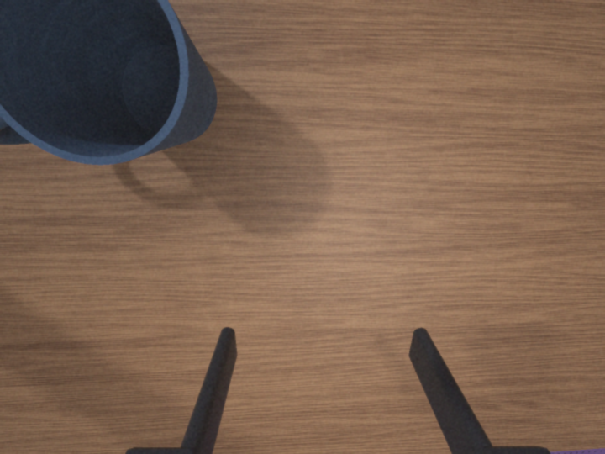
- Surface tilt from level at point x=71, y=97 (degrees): 85
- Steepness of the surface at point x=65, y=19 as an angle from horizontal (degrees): 85
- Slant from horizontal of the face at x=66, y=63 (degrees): 85
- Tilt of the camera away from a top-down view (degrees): 17
